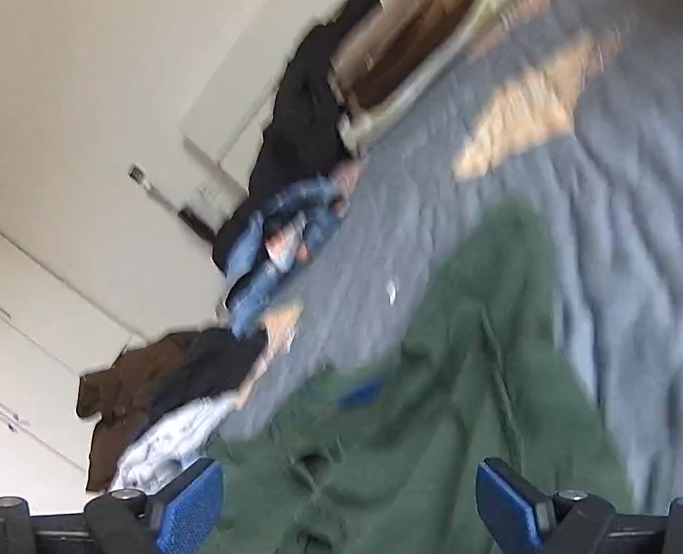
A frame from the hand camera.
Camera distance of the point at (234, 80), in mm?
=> Roughly 1686 millimetres
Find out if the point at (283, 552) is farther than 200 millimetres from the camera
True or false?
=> True
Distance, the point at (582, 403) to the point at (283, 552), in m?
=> Roughly 0.240 metres
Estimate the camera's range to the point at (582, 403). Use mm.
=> Roughly 197 millimetres
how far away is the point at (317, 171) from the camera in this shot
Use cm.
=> Roughly 126.5 centimetres
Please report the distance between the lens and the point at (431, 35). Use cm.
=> Roughly 110.2 centimetres
